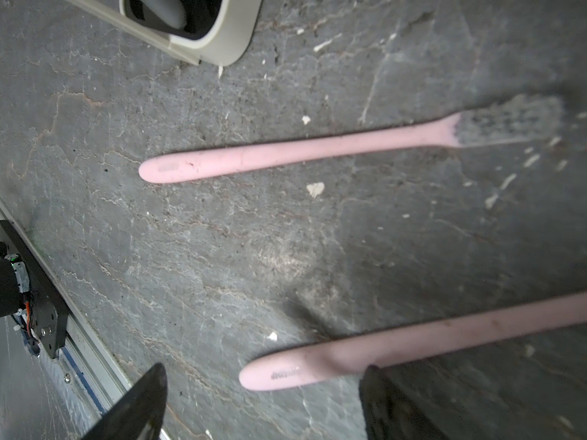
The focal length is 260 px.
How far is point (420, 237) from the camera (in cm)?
9.0
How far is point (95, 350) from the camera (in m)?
0.247
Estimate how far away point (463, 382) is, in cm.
8.8
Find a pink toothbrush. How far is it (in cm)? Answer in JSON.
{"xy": [303, 366], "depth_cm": 11.9}
